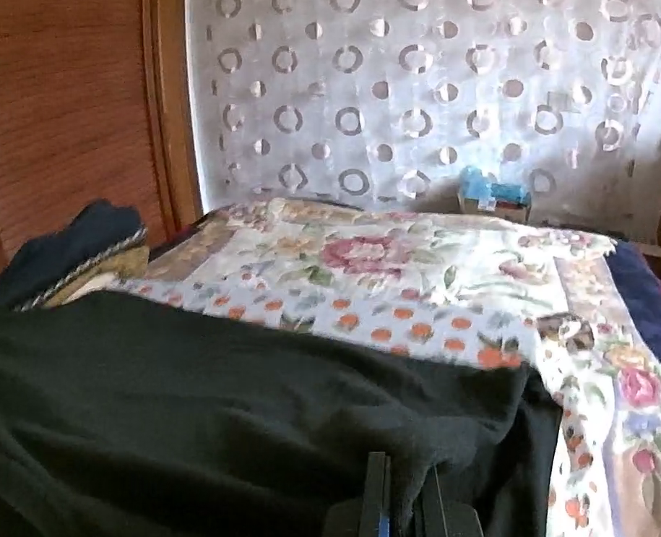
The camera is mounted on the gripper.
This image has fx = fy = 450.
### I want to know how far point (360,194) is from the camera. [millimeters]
about 2289 millimeters

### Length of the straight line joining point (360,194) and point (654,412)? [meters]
about 1.809 meters

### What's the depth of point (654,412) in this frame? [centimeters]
about 65.1 centimeters

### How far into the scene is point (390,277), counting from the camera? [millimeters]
about 1194 millimeters

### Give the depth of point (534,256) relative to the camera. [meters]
about 1.263 meters

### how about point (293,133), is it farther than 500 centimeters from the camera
no

